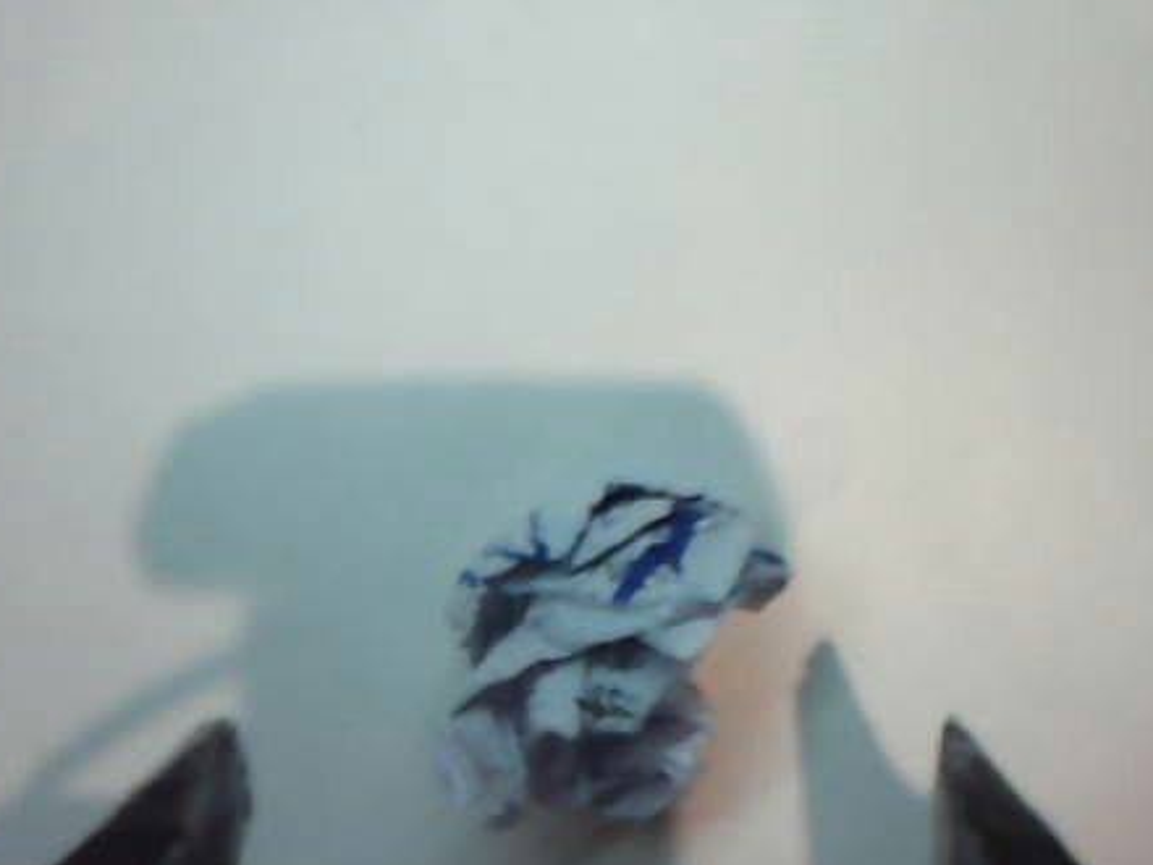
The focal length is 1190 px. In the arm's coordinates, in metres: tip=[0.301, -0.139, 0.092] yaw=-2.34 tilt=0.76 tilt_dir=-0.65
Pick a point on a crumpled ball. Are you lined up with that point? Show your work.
Crumpled ball: at (601, 653)
Going straight down, the gripper lands at: (646, 724)
Offset right in the picture ≈ -0.006 m
Offset up in the picture ≈ 0.007 m
Picture right, in the arm's axes = (cos(yaw), sin(yaw)) = (cos(-2.34), sin(-2.34)) = (-0.696, -0.718)
Picture up, in the arm's axes = (-sin(yaw), cos(yaw)) = (0.718, -0.696)
Move = offset right × picture right + offset up × picture up = -0.006 × (-0.696, -0.718) + 0.007 × (0.718, -0.696) = (0.009, -0.001) m
Target = tip + move = (0.301, -0.139) + (0.009, -0.001) = (0.310, -0.140) m
Distance to move = √(0.009² + (-0.001)²) = 0.009 m
Lined up (within 0.02 m)? 0.009 < 0.02, so yes
